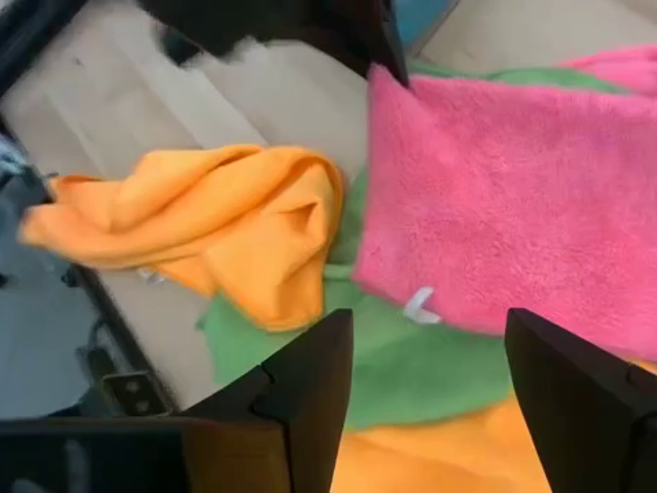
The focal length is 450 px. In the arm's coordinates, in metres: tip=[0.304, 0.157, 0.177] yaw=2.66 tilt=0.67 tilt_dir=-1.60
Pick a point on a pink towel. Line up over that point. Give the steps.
Pink towel: at (622, 212)
Where the gripper would land: (507, 343)
Gap right in the image ≈ 0.072 m
Gap up in the image ≈ 0.072 m
Image right, in the arm's axes = (cos(yaw), sin(yaw)) = (cos(2.66), sin(2.66)) = (-0.886, 0.463)
Image up, in the arm's axes = (-sin(yaw), cos(yaw)) = (-0.463, -0.886)
Move = gap right × image right + gap up × image up = 0.072 × (-0.886, 0.463) + 0.072 × (-0.463, -0.886) = (-0.097, -0.030) m
Target = tip + move = (0.304, 0.157) + (-0.097, -0.030) = (0.207, 0.127) m
Distance to move = √((-0.097)² + (-0.030)²) = 0.102 m
Already lined up (within 0.02 m)? 0.102 ≥ 0.02, so no
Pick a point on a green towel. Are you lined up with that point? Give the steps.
Green towel: at (430, 369)
Where the gripper would land: (507, 343)
Gap right in the image ≈ -0.046 m
Gap up in the image ≈ -0.016 m
Image right, in the arm's axes = (cos(yaw), sin(yaw)) = (cos(2.66), sin(2.66)) = (-0.886, 0.463)
Image up, in the arm's axes = (-sin(yaw), cos(yaw)) = (-0.463, -0.886)
Move = gap right × image right + gap up × image up = -0.046 × (-0.886, 0.463) + (-0.016) × (-0.463, -0.886) = (0.048, -0.007) m
Target = tip + move = (0.304, 0.157) + (0.048, -0.007) = (0.352, 0.150) m
Distance to move = √(0.048² + (-0.007)²) = 0.049 m
Lined up (within 0.02 m)? 0.049 ≥ 0.02, so no
